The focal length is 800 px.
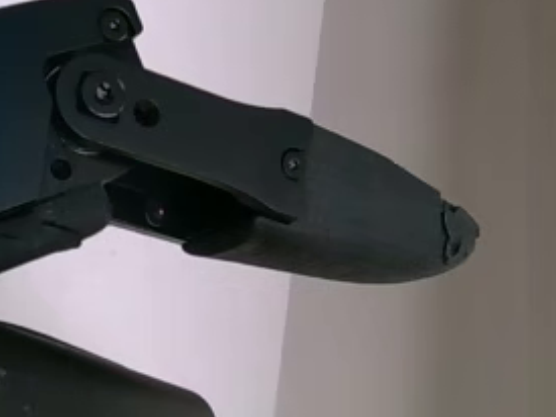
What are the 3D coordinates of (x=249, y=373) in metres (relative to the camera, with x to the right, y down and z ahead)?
(-0.021, 0.112, 0.546)

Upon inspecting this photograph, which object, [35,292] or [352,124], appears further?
[352,124]

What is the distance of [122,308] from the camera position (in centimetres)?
37.9

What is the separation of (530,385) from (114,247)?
41.0cm

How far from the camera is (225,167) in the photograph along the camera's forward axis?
0.10m

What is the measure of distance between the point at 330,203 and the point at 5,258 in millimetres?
42

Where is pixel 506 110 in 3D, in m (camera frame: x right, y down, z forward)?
(0.190, -0.083, 0.710)

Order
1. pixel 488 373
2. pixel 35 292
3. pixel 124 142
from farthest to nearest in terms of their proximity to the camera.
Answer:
pixel 488 373 > pixel 35 292 > pixel 124 142

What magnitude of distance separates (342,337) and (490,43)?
285 millimetres

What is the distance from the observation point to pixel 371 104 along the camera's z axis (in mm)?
742

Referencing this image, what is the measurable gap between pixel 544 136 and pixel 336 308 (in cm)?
22.3

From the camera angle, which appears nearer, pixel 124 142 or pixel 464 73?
pixel 124 142

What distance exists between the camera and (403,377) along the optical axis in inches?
26.63

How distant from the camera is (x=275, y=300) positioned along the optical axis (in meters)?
0.59

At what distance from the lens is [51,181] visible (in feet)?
0.27

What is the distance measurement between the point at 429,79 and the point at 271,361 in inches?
11.84

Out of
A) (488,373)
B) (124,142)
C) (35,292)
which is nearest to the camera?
(124,142)

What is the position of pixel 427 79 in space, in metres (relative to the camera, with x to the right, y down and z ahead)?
(0.130, -0.114, 0.733)

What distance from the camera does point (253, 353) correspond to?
0.55m

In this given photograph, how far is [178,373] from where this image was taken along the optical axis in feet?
1.44

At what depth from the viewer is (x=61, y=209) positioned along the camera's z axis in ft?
0.28
